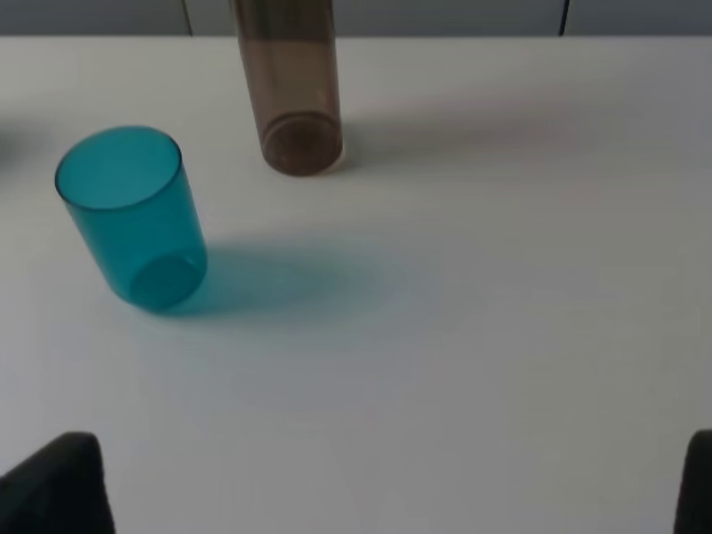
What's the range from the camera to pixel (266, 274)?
477mm
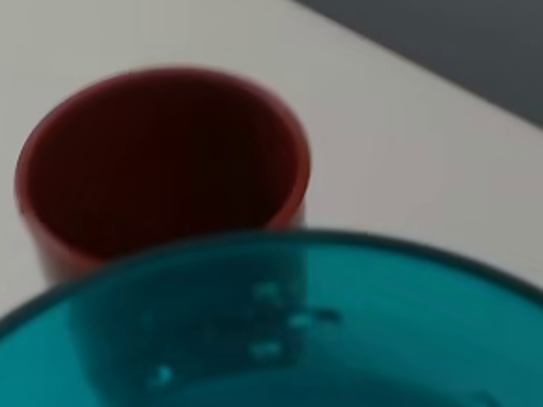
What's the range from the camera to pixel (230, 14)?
479mm
